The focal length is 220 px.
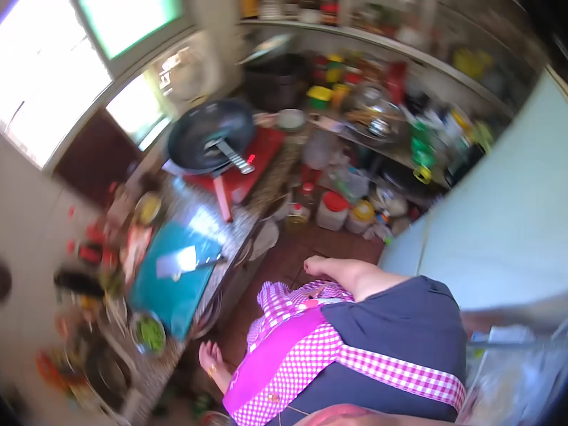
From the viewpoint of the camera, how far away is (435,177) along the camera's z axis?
749 mm

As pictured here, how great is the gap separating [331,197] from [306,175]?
0.218 metres

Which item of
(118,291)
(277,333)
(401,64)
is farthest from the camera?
(401,64)

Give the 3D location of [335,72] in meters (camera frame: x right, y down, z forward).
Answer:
(0.267, -0.716, 0.919)

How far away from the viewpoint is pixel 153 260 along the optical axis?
727 mm

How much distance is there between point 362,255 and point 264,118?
1.067 m

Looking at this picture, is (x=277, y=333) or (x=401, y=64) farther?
(x=401, y=64)

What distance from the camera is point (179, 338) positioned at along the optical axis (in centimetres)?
60.3

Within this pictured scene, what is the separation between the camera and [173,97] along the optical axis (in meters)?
0.816

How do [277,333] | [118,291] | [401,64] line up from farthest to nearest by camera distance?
1. [401,64]
2. [118,291]
3. [277,333]

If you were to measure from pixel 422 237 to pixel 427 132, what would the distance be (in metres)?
0.517

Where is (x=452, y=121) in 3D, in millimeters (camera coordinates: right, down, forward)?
(823, -442, 751)

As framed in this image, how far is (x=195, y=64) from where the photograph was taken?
785 millimetres

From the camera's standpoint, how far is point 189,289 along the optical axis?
2.225 ft

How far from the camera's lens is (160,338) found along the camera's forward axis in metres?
0.589

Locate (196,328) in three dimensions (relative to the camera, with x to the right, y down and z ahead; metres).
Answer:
(-0.310, 0.413, 0.654)

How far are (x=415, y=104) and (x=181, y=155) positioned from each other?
1.197 meters

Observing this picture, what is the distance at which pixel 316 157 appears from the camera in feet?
4.149

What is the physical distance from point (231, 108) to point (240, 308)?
1147 millimetres

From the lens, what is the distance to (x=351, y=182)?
3.922ft

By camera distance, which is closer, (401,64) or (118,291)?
(118,291)

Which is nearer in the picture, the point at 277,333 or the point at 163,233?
the point at 277,333

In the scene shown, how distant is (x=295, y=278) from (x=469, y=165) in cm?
126.1
